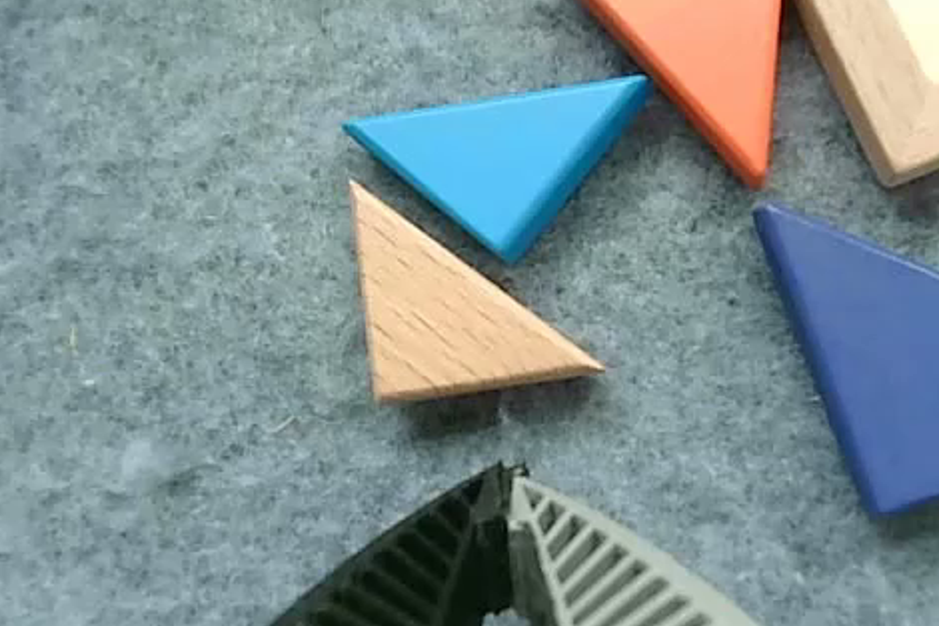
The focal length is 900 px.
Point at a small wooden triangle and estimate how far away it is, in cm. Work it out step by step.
Location: (448, 335)
Edges: (386, 399), (479, 274)
Apparent size = √((479 - 386)² + (399 - 274)²) = 156 px
Physical size ≈ 2.3 cm
Depth = focal length · physical size / apparent size = 900 · 2.3 / 156 = 13.3 cm
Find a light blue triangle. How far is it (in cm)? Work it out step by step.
Location: (502, 161)
Edges: (496, 99), (521, 257)
Apparent size = √((521 - 496)² + (257 - 99)²) = 160 px
Physical size ≈ 2.4 cm
Depth = focal length · physical size / apparent size = 900 · 2.4 / 160 = 13.5 cm
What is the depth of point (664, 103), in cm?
14.1
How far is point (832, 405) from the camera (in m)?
0.125
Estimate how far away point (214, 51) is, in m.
0.154
